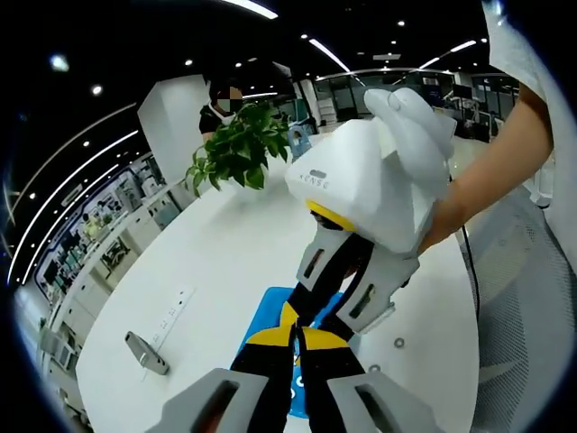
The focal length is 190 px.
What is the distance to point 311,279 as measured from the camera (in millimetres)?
152

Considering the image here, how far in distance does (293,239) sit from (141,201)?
2.91 metres

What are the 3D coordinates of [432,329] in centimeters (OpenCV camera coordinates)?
(19.2, 13.9, 19.7)

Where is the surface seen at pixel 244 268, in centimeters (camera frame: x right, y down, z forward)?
(-12.4, 8.2, 42.3)

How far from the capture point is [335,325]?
0.13 metres

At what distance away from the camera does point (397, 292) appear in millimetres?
268

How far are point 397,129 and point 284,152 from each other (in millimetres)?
632

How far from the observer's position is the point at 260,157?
1.842 ft

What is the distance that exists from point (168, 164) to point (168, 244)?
2.60 metres

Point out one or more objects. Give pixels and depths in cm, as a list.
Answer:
- container [266, 312]: 27.1 cm

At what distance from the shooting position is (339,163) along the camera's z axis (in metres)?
0.07

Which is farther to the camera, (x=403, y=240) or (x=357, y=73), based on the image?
(x=357, y=73)

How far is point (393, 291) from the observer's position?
0.11m

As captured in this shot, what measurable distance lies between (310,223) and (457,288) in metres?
0.37

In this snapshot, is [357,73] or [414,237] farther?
[357,73]

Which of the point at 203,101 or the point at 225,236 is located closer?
the point at 225,236

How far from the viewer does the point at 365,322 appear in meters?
0.11

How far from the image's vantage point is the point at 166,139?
83.03 inches
